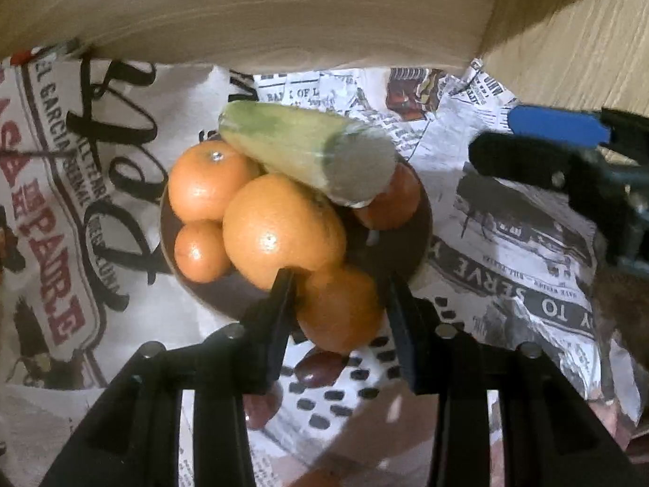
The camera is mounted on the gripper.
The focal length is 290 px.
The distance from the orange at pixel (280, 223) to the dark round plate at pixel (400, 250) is 9 centimetres.
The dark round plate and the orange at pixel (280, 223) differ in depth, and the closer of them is the orange.
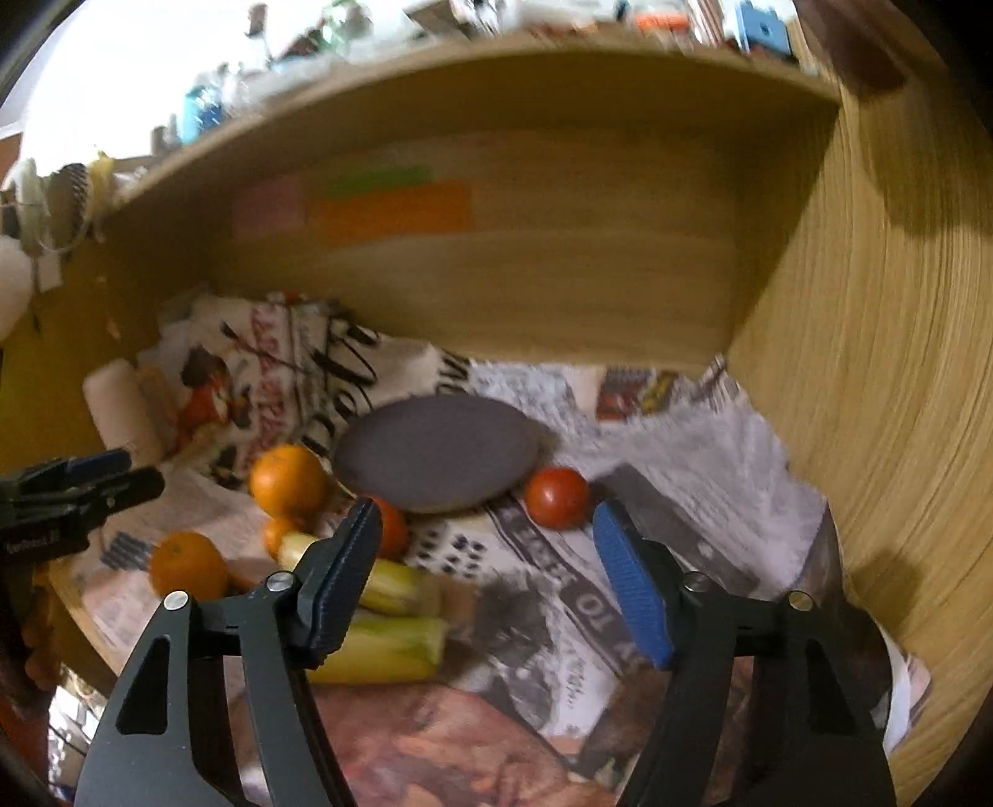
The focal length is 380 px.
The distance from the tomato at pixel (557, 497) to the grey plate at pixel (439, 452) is 14 centimetres.
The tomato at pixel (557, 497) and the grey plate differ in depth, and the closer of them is the tomato.
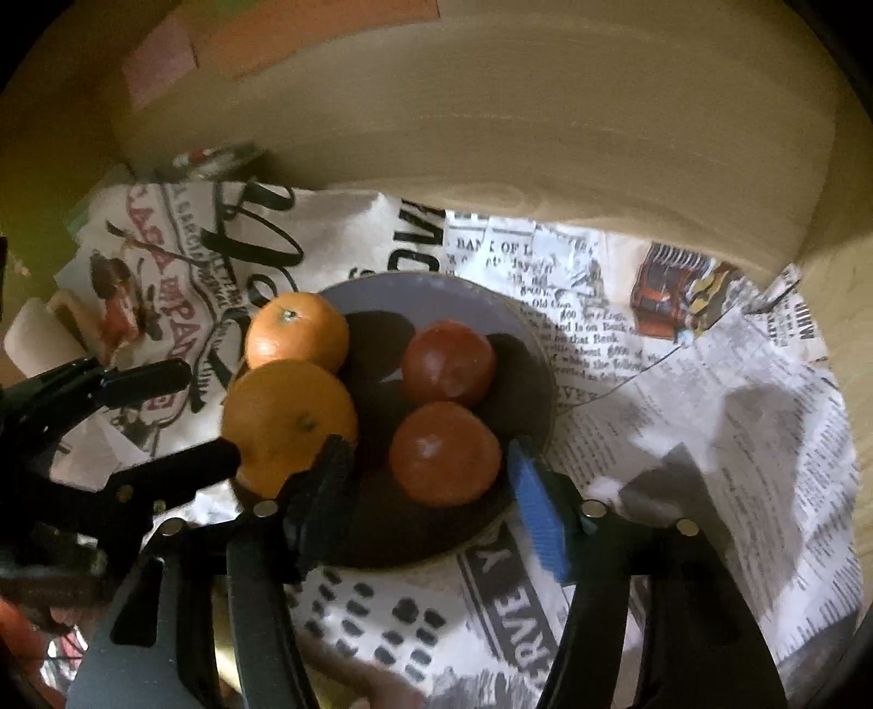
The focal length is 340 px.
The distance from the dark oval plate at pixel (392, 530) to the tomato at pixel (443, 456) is 5 centimetres.
